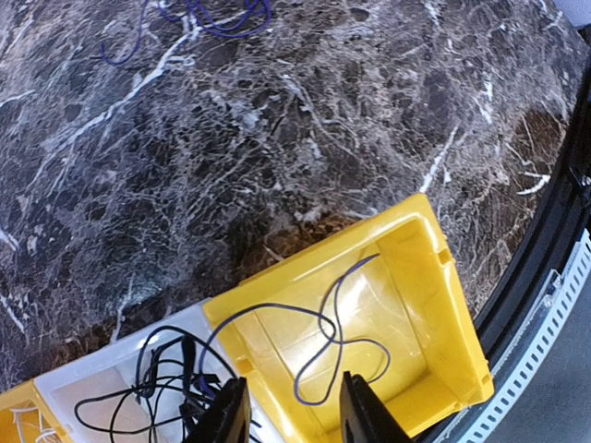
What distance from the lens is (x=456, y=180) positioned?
0.751 feet

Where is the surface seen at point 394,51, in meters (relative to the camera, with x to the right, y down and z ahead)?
(0.088, -0.141, 0.225)

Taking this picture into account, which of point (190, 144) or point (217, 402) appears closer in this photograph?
point (217, 402)

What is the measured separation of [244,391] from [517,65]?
36.2 centimetres

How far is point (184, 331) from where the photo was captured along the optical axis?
132 mm

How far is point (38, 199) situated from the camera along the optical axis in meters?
0.199

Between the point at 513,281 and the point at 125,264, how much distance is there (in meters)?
0.325

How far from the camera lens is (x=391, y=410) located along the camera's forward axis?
0.208 metres

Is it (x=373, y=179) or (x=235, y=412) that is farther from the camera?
(x=373, y=179)

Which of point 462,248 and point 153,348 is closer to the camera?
point 153,348

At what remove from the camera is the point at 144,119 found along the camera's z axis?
0.680 ft

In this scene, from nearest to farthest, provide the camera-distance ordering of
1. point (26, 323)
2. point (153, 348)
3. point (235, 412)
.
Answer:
point (235, 412), point (153, 348), point (26, 323)

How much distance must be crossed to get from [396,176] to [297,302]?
4.56 inches

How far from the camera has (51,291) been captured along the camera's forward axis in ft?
0.656

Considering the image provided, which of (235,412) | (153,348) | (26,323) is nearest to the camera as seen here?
(235,412)

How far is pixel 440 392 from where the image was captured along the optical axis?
19.9 centimetres

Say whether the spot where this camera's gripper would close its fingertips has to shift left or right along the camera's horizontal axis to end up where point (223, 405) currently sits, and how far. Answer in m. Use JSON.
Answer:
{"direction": "left", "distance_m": 0.019}

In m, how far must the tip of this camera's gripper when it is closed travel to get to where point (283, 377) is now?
0.132

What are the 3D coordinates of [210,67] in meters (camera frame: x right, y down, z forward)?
(-0.058, -0.115, 0.212)

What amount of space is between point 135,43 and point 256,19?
0.325 ft

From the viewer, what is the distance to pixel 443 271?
0.479ft

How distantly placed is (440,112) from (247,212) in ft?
0.572

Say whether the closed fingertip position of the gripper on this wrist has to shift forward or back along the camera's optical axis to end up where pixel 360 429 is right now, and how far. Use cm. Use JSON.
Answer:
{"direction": "back", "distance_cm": 2.5}

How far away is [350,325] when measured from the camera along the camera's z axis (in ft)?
0.712

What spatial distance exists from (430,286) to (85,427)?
219 millimetres

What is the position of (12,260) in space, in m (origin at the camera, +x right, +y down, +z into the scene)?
(-0.232, 0.032, 0.196)

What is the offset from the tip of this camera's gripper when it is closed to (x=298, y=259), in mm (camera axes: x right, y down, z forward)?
(2, -38, 47)
